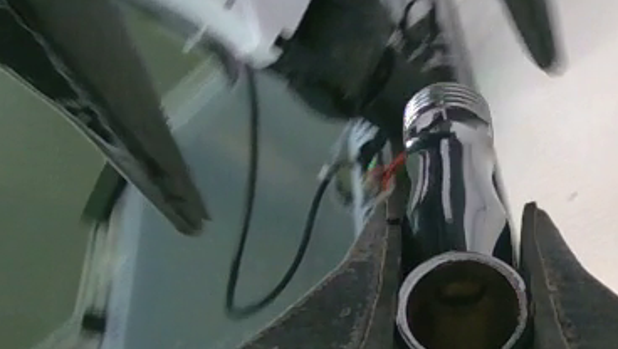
(1) Please give distance of the point at [78, 56] from the small chrome faucet @ [450, 163]. In inches, please.
Solution: Roughly 3 inches.
(2) Which is nearer to us in this shot, the point at [37, 86] or the small chrome faucet @ [450, 163]?
Solution: The small chrome faucet @ [450, 163].
(3) Compute the norm of the vector from the point at [47, 88] to the point at [212, 328]. In inches, please.
Solution: Roughly 22 inches.
(4) Taking depth into account, what's the distance between the point at [37, 86] and the point at [235, 222]? In inches, please.
Solution: Roughly 23 inches.
(5) Tell me how much more distant the point at [235, 222] is than the point at [479, 150]. In inches, please.
Solution: Roughly 24 inches.
(6) camera to the point at [561, 317] distance pls
In inches, please.
Solution: Roughly 3 inches.
(7) how about the point at [212, 328], is it farther than 16 inches from the camera
Return a boolean.
Solution: True
